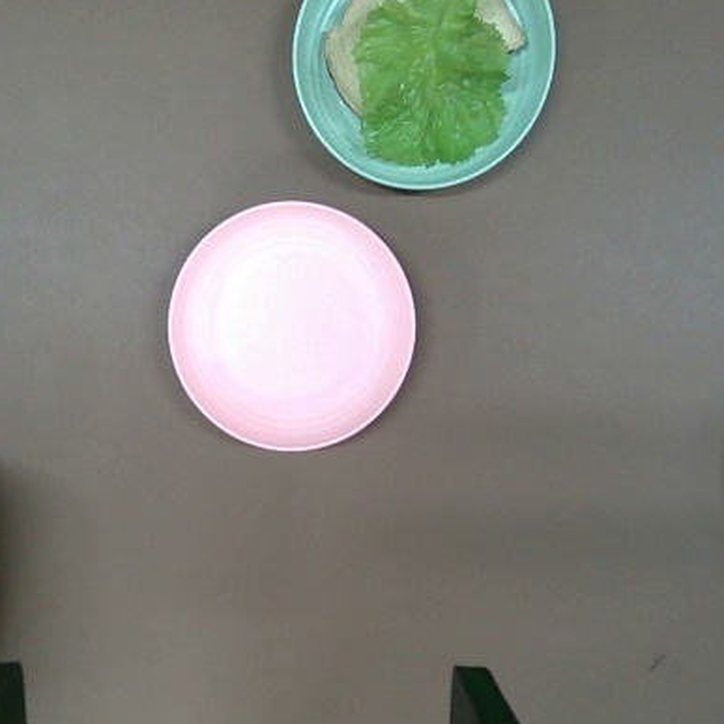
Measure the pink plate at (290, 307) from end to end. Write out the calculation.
True size: about 19.8 cm
Edge pixels: (291, 202), (291, 449)
Apparent size = 449 - 202 = 247 px
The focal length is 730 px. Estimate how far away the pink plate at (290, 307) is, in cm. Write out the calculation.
Depth = focal length * true size / apparent size = 730 * 19.8 / 247 = 58.5 cm
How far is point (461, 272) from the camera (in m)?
0.592
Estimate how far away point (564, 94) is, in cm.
56.7
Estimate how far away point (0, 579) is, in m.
0.651
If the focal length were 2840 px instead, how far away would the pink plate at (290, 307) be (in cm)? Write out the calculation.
Depth = focal length * true size / apparent size = 2840 * 19.8 / 247 = 227.7 cm
